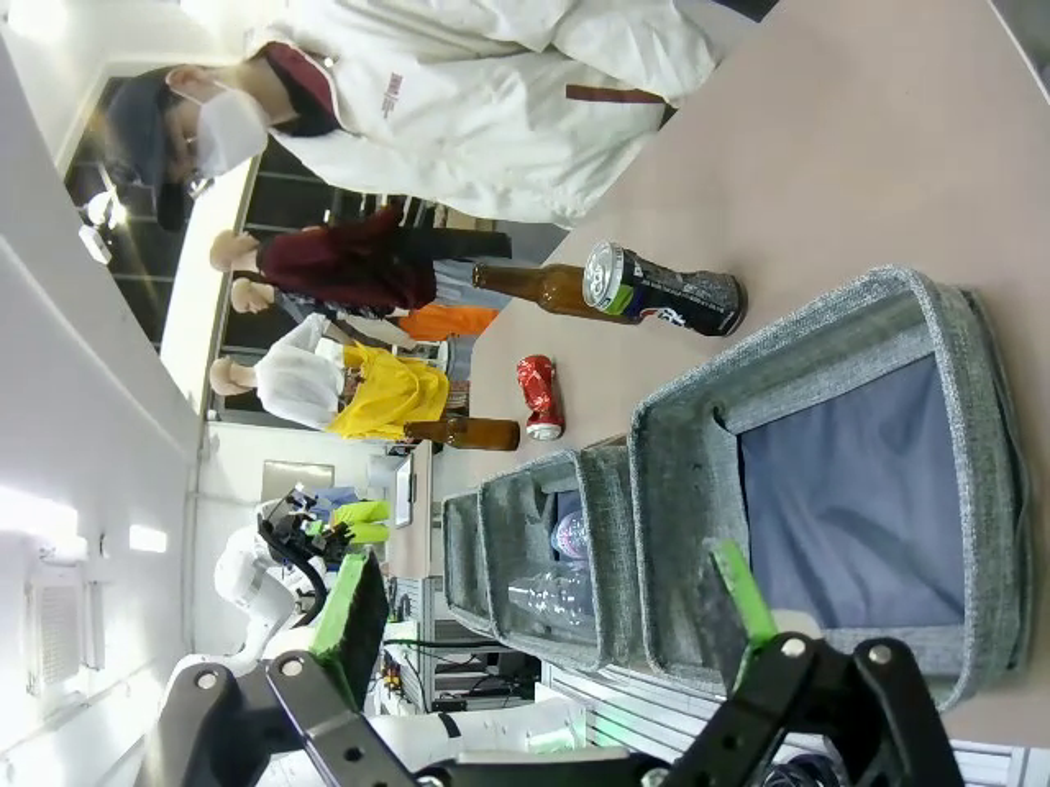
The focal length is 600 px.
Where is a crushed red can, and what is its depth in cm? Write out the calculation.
Position in the image: (545, 425)
Edge pixels: (533, 357), (547, 438)
Apparent size = √((547 - 533)² + (438 - 357)²) = 82 px
Physical size ≈ 12.1 cm
Depth = focal length · physical size / apparent size = 600 · 12.1 / 82 = 88.5 cm
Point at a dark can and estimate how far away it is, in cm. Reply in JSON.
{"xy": [625, 286], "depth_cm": 44.7}
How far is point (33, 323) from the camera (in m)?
2.06
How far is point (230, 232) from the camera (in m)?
2.05
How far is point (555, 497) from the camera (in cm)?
79.8
